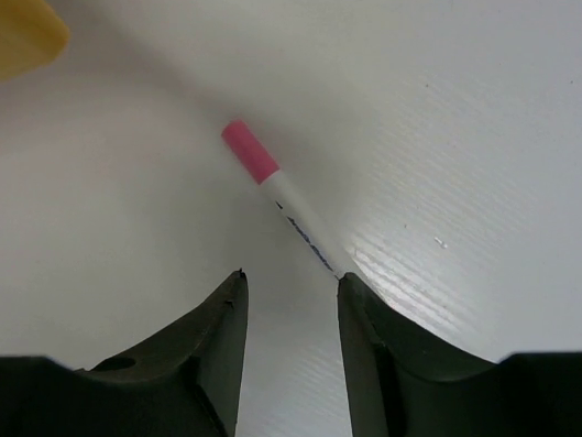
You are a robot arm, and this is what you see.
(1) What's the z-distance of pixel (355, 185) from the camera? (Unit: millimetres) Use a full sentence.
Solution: The camera sees pixel (355, 185) at a depth of 210 millimeters.
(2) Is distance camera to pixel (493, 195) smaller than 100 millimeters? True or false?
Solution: false
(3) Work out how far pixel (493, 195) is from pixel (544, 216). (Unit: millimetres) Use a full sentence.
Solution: distance from pixel (493, 195) to pixel (544, 216) is roughly 28 millimeters
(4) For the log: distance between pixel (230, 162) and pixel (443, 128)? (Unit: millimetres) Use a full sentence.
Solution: The 3D distance between pixel (230, 162) and pixel (443, 128) comes to 104 millimeters.
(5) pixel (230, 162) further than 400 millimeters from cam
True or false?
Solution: false
